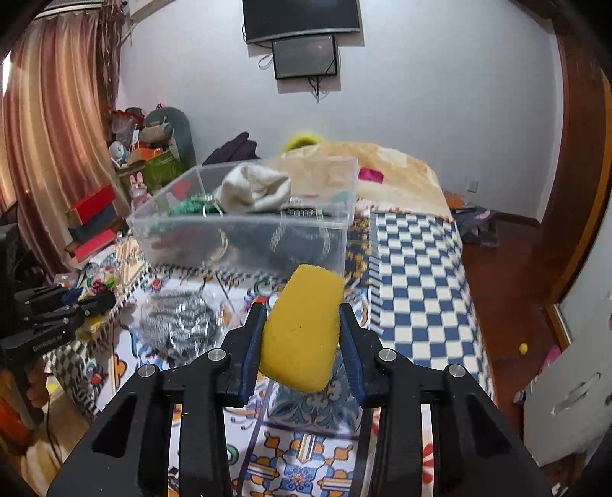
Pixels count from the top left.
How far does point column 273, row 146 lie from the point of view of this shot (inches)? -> 61.2 inches
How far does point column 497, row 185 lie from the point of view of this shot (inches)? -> 50.7 inches
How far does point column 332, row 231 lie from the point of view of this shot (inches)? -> 6.9 inches
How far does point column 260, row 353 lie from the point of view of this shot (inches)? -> 3.6 inches
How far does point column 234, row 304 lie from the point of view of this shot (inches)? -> 8.4 inches
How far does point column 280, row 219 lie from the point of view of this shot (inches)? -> 7.1 inches
